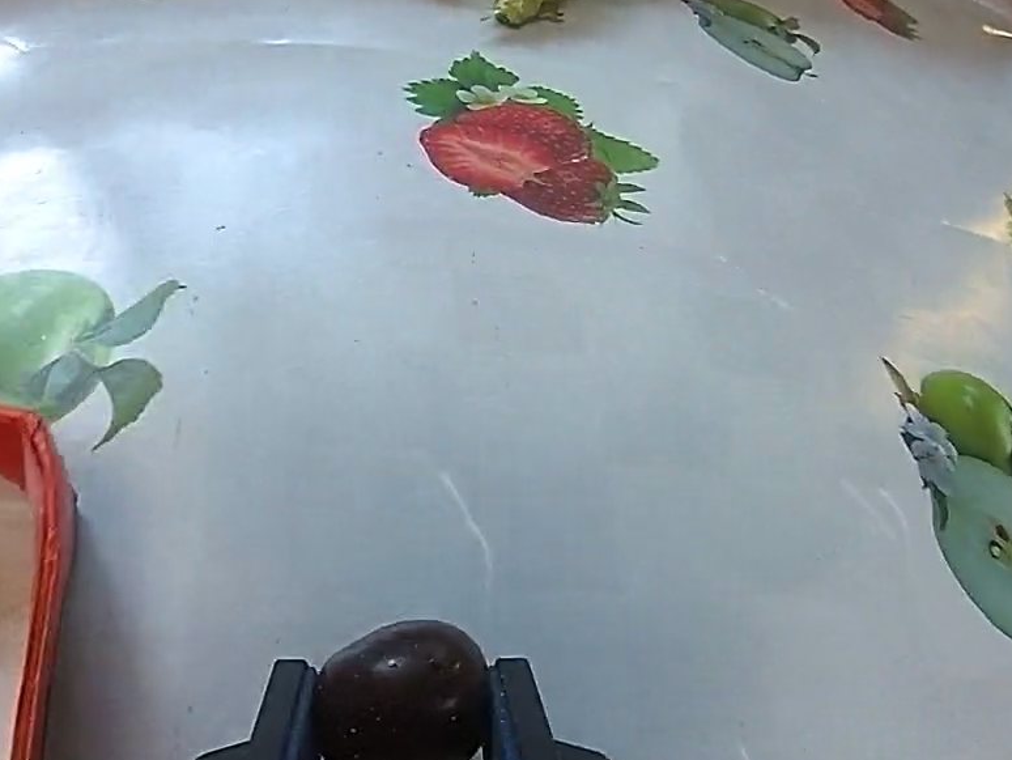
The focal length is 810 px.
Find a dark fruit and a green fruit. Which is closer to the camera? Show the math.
Dark fruit: pixel (405, 695), depth ≈ 10.9 cm
Green fruit: pixel (994, 530), depth ≈ 17.8 cm
Comparison: 10.9 < 17.8
Closer to the camera: dark fruit
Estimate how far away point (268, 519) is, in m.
0.155
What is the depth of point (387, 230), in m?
0.202
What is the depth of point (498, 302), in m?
0.193
